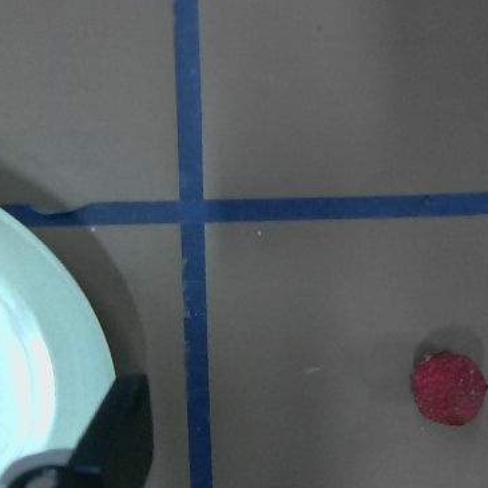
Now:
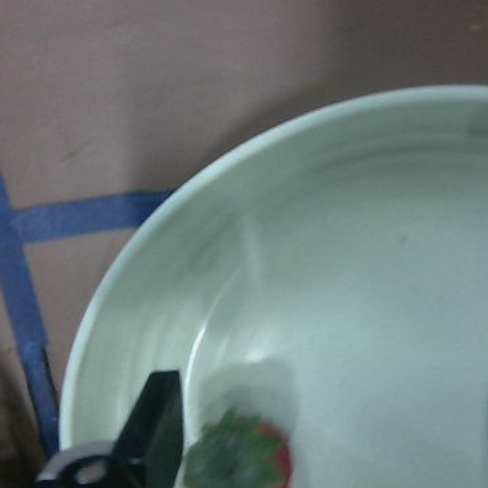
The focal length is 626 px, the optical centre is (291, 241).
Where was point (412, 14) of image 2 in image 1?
out of view
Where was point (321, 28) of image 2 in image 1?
out of view
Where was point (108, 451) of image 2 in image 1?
on the gripper
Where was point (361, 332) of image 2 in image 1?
out of view
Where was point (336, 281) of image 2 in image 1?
out of view
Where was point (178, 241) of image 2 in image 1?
out of view
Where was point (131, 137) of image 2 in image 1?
out of view
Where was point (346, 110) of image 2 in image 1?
out of view
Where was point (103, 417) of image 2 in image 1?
out of view
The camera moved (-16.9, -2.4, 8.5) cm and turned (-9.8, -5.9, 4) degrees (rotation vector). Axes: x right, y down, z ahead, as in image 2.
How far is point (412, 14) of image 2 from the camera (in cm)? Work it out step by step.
Match in image 1: out of view, so can't triangulate
Depth by eye ≈ 15.4 cm
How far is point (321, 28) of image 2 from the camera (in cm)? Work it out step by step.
Match in image 1: out of view, so can't triangulate
Depth by eye ≈ 15.4 cm
